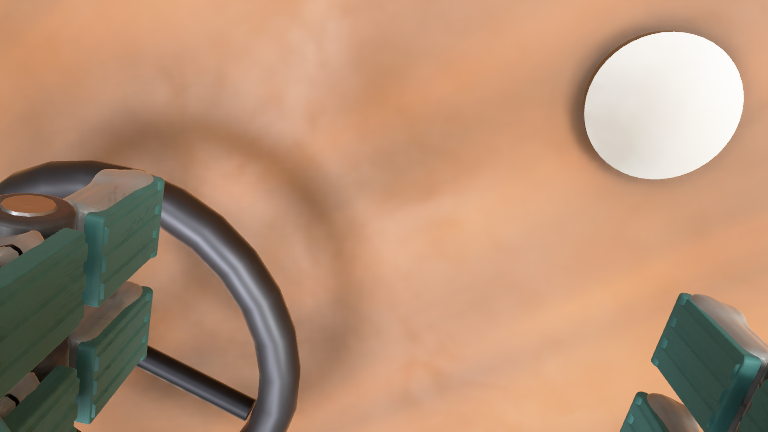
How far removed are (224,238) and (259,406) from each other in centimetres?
6.1

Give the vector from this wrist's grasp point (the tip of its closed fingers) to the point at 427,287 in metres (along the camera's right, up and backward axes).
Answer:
(0.011, -0.001, -0.079)

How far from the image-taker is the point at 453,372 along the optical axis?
0.774 ft

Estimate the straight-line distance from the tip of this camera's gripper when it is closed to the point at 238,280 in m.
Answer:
0.063

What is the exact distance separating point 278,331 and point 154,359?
5.1cm

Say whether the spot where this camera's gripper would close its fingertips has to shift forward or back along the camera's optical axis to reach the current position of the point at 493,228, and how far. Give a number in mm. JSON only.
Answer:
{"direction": "forward", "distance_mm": 65}

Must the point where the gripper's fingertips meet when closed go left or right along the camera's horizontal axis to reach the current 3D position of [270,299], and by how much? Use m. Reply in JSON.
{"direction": "left", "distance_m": 0.040}

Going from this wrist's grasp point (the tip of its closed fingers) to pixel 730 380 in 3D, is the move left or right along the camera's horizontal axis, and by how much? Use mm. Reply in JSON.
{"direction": "right", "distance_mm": 63}

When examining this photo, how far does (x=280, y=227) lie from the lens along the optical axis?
0.229 m

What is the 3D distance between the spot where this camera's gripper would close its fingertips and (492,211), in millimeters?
76

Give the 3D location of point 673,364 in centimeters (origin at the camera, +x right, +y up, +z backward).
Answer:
(6.5, -3.3, -13.6)

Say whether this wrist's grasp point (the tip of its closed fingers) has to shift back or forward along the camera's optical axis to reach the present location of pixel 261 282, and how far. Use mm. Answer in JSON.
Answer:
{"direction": "forward", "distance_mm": 41}

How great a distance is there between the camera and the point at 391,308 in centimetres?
23.2

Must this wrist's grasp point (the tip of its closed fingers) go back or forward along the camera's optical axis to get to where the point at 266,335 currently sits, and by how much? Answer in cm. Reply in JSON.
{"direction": "forward", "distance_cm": 4.4}

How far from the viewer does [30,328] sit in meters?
0.091

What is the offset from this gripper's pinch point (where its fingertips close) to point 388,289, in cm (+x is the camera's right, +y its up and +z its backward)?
(-0.3, -0.2, -8.2)

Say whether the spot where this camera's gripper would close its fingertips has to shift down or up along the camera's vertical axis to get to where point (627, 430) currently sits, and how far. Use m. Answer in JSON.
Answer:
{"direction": "down", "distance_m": 0.027}

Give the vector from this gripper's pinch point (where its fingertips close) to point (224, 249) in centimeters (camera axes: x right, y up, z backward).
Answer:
(-5.3, 1.6, -3.7)

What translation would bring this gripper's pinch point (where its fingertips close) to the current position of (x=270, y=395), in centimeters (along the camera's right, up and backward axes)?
(-4.2, -3.3, -5.2)
